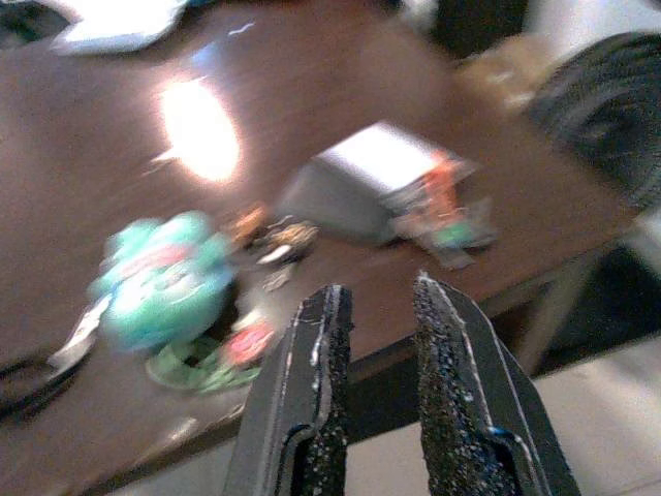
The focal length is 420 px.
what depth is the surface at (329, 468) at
roughly 6.7 cm
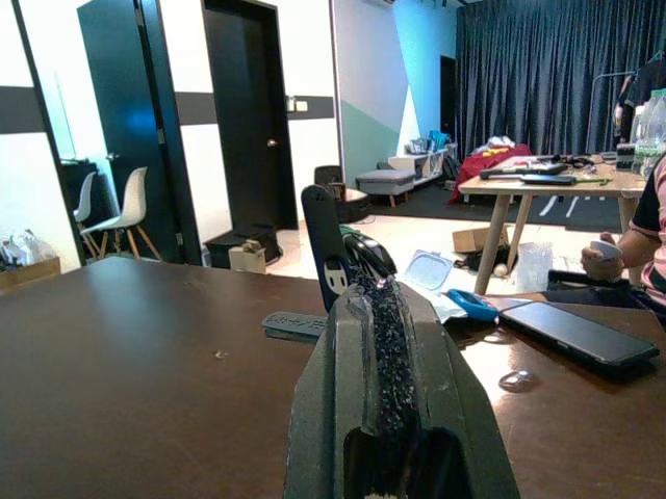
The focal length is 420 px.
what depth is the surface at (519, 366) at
roughly 43.0 cm
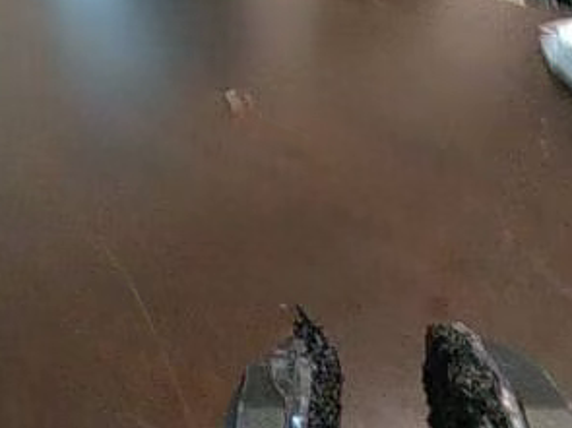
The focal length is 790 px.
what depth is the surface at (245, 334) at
roughly 27.3 cm
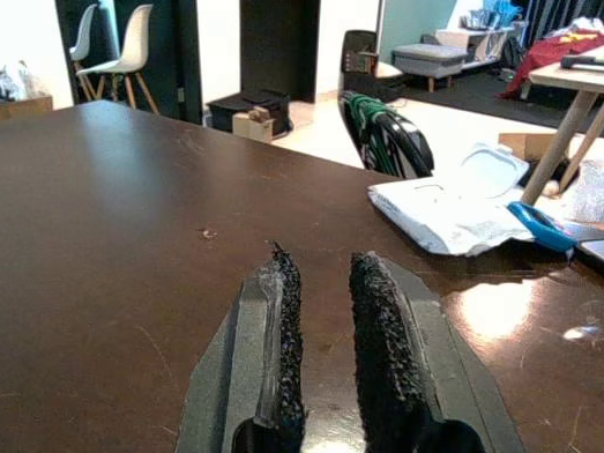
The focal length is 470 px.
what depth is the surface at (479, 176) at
roughly 46.4 cm
